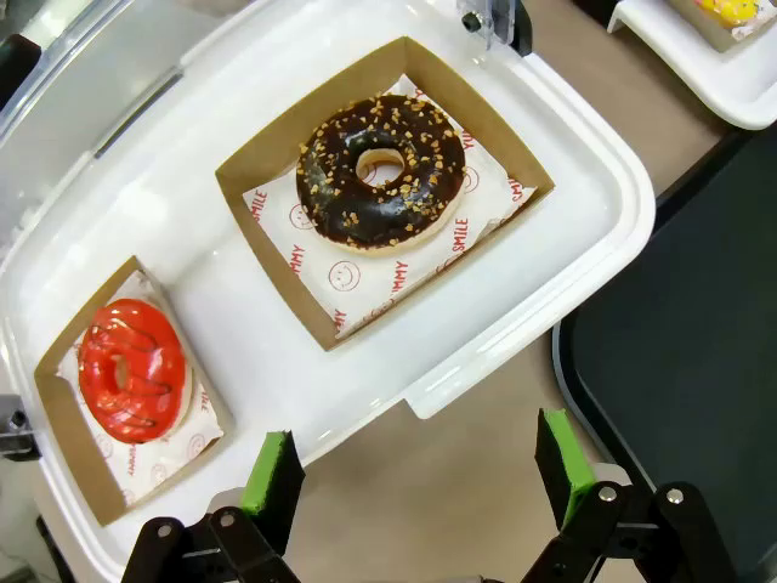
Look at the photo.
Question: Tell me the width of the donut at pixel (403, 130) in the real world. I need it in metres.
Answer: 0.088

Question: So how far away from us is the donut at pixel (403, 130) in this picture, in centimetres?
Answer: 21.8

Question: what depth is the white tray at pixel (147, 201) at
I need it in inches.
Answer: 11.0

